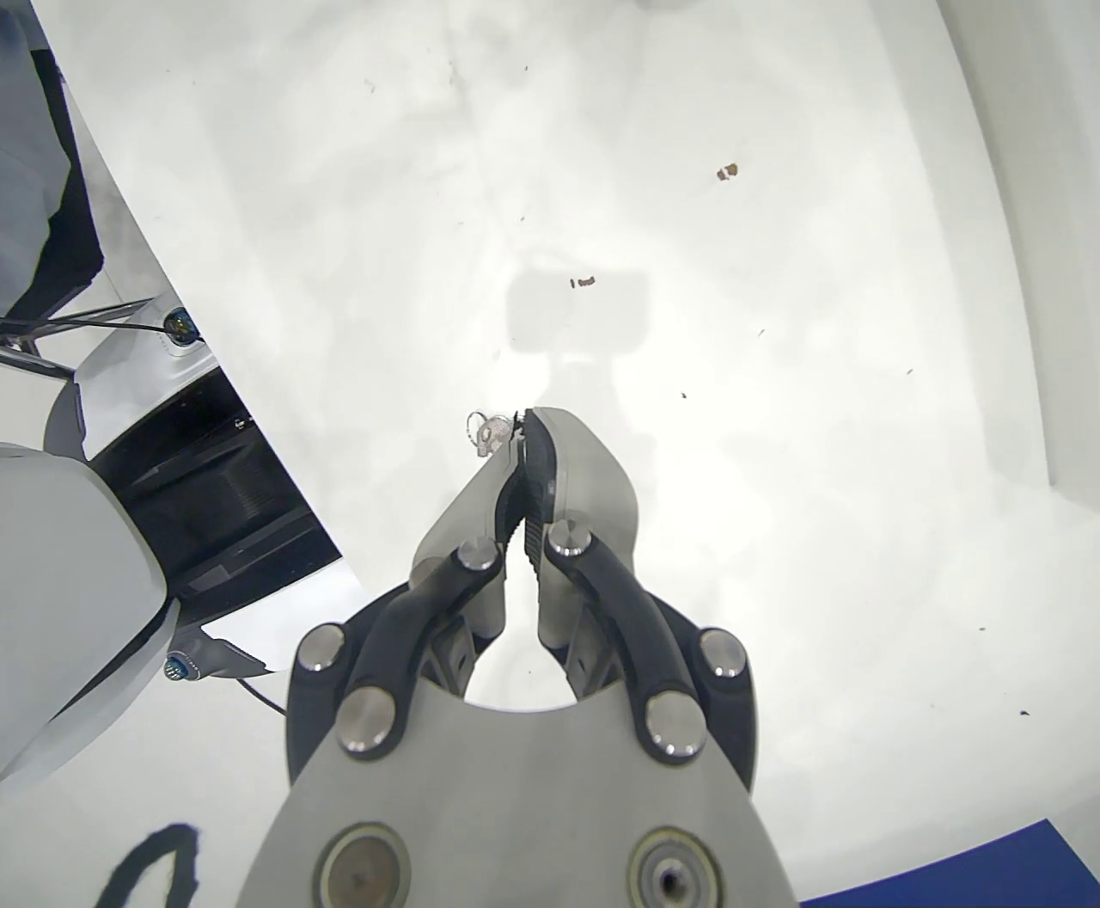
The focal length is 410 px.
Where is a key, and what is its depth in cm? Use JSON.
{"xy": [484, 433], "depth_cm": 23.5}
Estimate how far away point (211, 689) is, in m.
1.179
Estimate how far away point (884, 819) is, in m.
0.276
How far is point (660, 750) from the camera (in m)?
0.054
